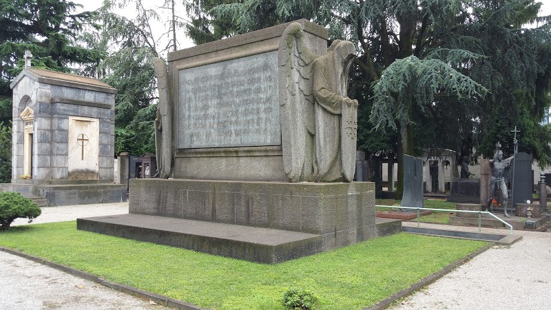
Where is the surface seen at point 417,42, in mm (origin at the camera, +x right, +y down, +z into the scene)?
(6636, -5254, 20781)

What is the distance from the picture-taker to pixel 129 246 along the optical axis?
7.98 metres

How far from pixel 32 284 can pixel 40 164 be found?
46.7 ft

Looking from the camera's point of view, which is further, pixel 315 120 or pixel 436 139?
pixel 436 139

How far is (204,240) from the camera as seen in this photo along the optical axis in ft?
24.2

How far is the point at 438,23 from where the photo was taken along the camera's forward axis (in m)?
18.1

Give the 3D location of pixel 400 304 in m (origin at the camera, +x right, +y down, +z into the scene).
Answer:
(1.41, 1.68, 5.02)

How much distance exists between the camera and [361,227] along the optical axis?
28.1 ft

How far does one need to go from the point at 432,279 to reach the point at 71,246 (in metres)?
6.22

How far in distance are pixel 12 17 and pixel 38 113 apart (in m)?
15.0

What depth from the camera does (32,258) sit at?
295 inches

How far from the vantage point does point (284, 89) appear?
832 centimetres

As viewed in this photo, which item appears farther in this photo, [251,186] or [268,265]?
[251,186]

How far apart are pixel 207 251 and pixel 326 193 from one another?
2.21 metres

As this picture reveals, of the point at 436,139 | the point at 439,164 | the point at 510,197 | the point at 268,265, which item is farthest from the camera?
the point at 439,164

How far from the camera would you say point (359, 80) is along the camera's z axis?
22.1 m

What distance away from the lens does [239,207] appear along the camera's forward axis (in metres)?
8.58

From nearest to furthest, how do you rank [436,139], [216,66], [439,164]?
[216,66] < [436,139] < [439,164]

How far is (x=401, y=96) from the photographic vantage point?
1767 cm

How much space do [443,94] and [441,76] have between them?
2285mm

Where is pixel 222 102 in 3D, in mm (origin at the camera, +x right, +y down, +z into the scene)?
(-1174, -1144, 9797)

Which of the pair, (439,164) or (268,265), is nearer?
(268,265)

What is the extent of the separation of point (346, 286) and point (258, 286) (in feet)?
3.48
